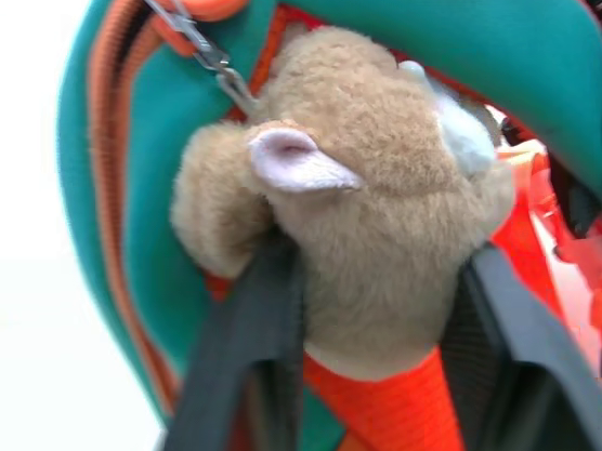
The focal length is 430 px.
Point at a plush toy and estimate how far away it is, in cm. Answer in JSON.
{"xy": [357, 155], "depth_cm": 7.2}
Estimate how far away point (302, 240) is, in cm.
7.4
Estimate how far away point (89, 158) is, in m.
0.091
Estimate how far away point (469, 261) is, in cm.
7.4
